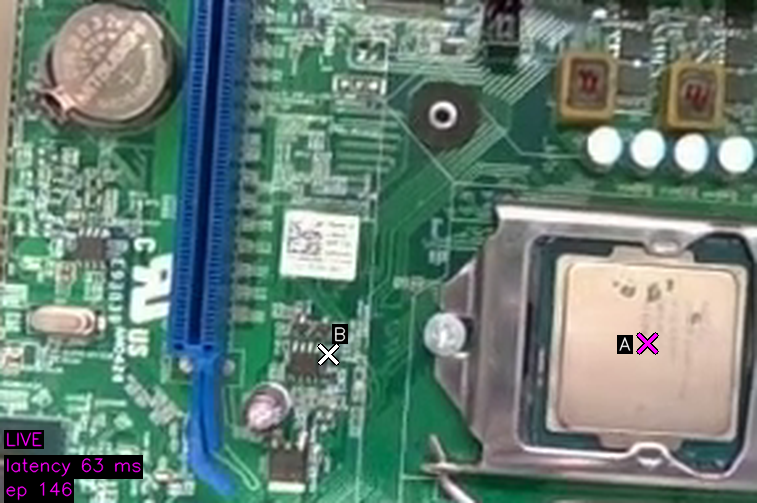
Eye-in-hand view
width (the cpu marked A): 32 millimetres
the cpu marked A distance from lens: 178 millimetres
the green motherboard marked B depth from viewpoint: 182 millimetres
